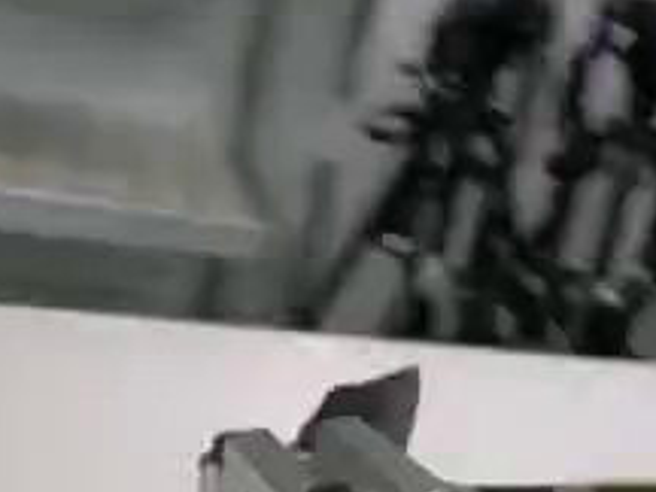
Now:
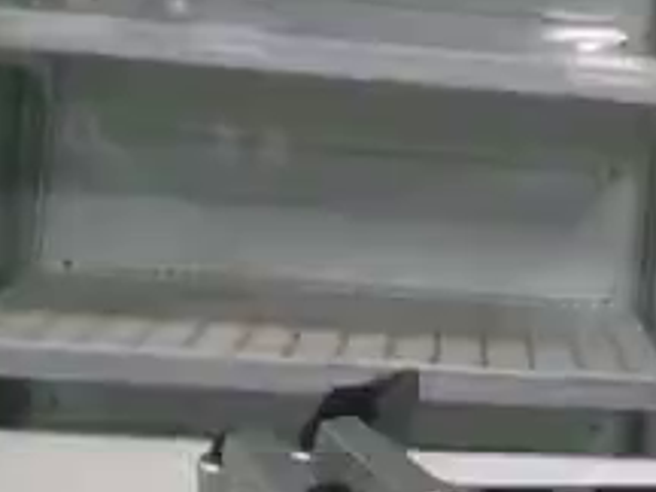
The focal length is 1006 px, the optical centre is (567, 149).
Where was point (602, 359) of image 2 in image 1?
[183, 194]
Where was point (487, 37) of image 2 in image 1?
out of view
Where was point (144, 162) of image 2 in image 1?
out of view
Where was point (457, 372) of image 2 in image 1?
out of view
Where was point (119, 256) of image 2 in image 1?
out of view
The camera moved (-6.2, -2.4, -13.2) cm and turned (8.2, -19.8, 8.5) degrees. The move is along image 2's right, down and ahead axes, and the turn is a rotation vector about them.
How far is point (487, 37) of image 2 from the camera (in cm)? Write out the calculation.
In image 1: out of view, so can't triangulate
Estimated depth ≈ 153.8 cm
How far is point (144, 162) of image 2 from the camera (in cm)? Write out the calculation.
In image 1: out of view, so can't triangulate
Estimated depth ≈ 146.3 cm
